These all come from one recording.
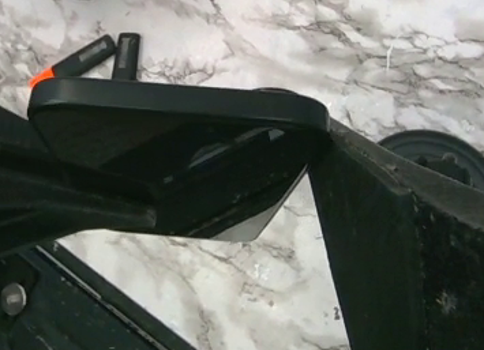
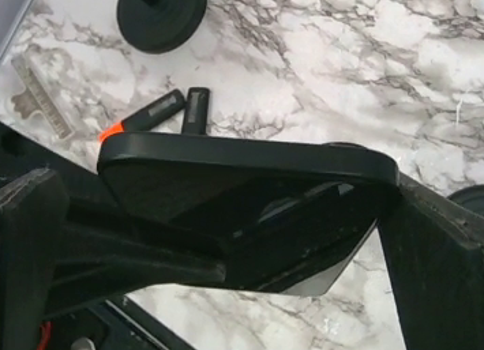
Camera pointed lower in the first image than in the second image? Yes
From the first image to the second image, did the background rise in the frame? No
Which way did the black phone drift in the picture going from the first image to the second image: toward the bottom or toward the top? Toward the bottom
